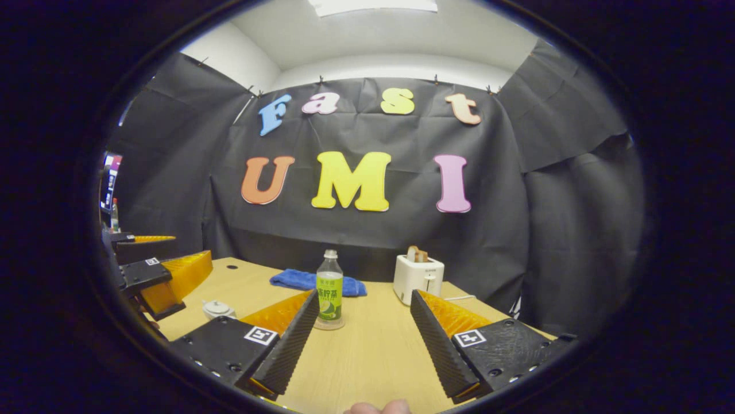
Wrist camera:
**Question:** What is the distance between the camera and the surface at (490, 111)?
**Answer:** 796 mm.

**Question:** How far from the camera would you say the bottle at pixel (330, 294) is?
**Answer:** 362 mm.

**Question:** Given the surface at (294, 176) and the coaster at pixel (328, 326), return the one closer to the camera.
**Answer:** The coaster at pixel (328, 326).

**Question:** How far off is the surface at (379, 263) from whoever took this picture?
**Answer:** 769 mm.

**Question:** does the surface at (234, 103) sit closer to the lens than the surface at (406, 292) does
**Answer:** No.

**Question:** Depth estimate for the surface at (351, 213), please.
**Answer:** 801 mm.

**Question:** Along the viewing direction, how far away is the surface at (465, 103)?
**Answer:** 863 mm.

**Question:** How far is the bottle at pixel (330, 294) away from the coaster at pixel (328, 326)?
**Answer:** 98 mm.

